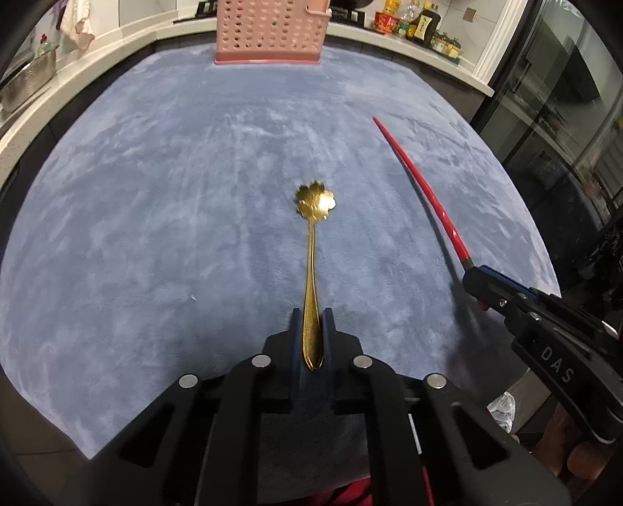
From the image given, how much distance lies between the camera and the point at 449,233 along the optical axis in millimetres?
166

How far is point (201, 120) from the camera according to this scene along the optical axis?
0.20 m

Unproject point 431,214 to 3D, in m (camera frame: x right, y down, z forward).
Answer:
(0.103, -0.033, 0.187)

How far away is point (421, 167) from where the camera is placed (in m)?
0.22

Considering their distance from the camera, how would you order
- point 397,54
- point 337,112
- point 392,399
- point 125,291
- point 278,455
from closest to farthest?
point 392,399 < point 278,455 < point 125,291 < point 337,112 < point 397,54

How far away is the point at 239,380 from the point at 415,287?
0.13m

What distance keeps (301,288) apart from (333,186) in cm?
8.7

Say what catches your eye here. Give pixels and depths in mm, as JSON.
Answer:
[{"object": "gold spoon", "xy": [311, 249], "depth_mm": 150}, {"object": "blue mat", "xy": [155, 194], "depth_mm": 149}]

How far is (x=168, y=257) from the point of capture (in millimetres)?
130

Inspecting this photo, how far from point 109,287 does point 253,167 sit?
0.454 ft

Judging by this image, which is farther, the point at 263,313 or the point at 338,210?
the point at 338,210

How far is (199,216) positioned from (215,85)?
0.730 feet

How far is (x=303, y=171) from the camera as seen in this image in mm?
182

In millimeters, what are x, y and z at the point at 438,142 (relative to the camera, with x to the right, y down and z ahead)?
(166, -146, 260)

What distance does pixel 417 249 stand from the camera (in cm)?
16.6

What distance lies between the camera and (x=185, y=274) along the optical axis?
0.13m

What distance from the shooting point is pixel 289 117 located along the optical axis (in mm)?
219

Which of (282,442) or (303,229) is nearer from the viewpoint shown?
(282,442)
